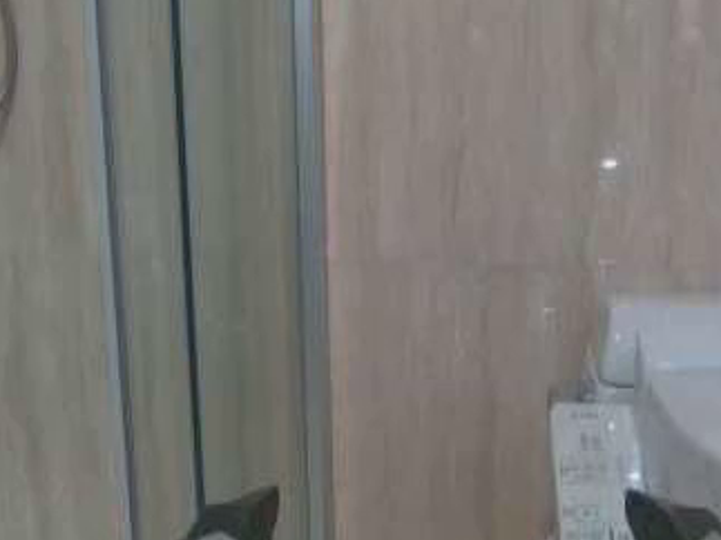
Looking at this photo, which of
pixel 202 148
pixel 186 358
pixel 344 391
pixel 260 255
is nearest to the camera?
pixel 186 358

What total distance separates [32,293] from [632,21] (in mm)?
919

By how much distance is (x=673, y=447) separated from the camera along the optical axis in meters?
0.609

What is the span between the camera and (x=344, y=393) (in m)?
1.077

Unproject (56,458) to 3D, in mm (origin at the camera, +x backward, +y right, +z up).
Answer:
(-1151, -462, -217)

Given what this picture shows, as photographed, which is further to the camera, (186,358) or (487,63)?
(487,63)

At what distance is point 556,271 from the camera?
101.8 cm

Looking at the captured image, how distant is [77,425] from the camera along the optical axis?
1.138 metres

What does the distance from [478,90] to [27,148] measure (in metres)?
0.658

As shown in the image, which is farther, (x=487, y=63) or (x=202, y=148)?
(x=487, y=63)

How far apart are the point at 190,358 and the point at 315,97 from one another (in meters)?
0.430

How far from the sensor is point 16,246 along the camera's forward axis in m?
1.124

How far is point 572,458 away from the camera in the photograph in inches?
28.51

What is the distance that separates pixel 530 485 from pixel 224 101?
0.589 metres

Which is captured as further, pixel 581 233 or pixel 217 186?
pixel 581 233

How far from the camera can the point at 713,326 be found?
771 millimetres

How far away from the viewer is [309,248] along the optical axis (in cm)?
102.6

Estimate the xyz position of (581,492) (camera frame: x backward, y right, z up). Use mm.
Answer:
(-679, 213, -161)

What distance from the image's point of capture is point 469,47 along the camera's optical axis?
1.003 m

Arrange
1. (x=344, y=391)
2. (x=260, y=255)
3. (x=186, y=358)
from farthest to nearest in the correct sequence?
(x=344, y=391) → (x=260, y=255) → (x=186, y=358)

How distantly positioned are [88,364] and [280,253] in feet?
1.120

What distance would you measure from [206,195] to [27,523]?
578 millimetres

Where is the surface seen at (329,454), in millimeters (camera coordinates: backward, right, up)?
(-1071, -44, -203)
